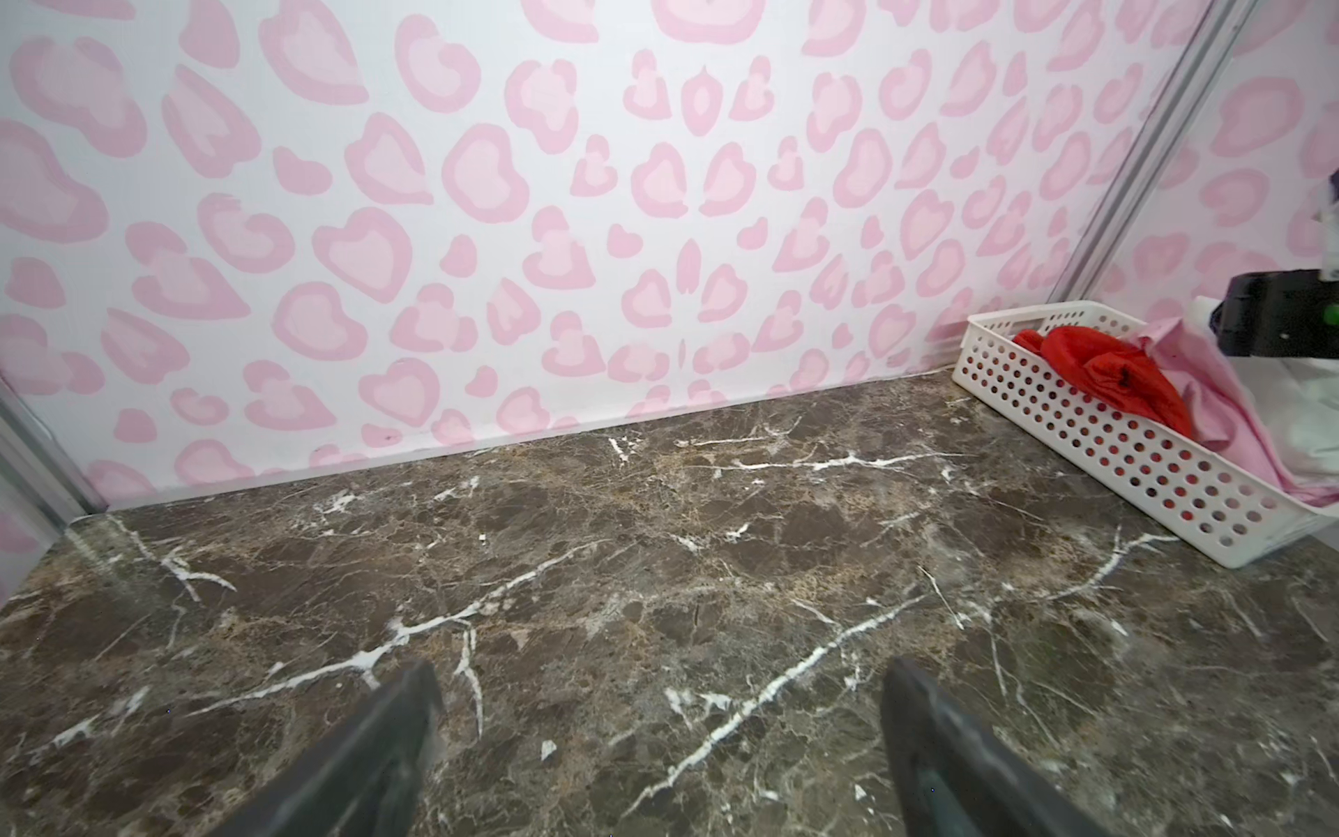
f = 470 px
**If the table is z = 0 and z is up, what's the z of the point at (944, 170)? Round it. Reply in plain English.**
It's 24 cm up.

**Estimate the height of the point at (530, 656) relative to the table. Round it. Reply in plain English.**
It's 0 cm up.

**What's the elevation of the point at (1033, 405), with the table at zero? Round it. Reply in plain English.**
Its height is 4 cm.

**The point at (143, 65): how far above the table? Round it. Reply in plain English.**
Its height is 31 cm.

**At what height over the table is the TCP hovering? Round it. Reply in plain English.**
The drop is 23 cm.

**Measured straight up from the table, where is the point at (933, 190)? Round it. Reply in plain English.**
It's 22 cm up.

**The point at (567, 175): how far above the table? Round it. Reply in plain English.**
It's 24 cm up.

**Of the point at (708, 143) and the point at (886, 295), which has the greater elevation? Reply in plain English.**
It's the point at (708, 143).

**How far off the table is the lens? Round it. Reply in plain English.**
It's 33 cm up.

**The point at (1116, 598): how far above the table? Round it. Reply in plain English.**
Its height is 0 cm.

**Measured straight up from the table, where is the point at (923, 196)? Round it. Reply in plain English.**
Its height is 21 cm.

